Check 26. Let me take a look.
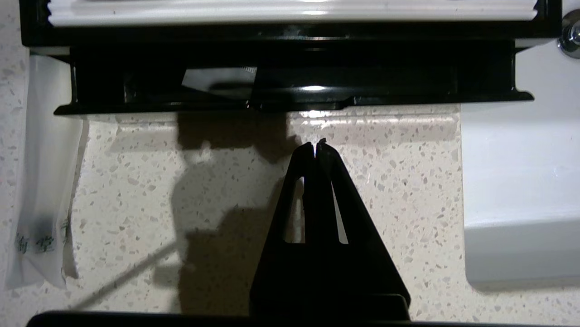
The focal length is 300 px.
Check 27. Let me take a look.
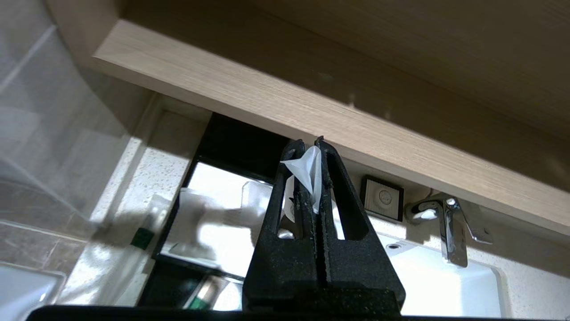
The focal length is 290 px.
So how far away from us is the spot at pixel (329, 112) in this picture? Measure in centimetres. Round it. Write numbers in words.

twenty-eight centimetres

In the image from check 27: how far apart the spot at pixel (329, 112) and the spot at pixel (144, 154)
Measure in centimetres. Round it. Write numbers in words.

thirty-six centimetres

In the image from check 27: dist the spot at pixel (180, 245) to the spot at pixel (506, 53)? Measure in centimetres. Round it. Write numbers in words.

forty-five centimetres

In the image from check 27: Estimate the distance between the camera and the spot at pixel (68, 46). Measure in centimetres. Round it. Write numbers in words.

twenty-two centimetres

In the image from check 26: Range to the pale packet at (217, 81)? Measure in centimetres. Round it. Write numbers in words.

seventeen centimetres

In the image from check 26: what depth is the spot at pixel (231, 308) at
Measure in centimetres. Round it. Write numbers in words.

nineteen centimetres

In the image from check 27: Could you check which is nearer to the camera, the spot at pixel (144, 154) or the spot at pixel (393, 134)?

the spot at pixel (393, 134)

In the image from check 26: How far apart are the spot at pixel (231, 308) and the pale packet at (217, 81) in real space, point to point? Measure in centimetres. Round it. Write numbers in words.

fourteen centimetres

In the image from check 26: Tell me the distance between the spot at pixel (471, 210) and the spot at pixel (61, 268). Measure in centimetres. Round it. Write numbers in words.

thirty-seven centimetres

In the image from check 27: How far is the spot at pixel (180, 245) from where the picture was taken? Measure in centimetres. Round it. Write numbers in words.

thirty-nine centimetres

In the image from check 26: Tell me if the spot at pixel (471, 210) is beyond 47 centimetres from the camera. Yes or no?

no

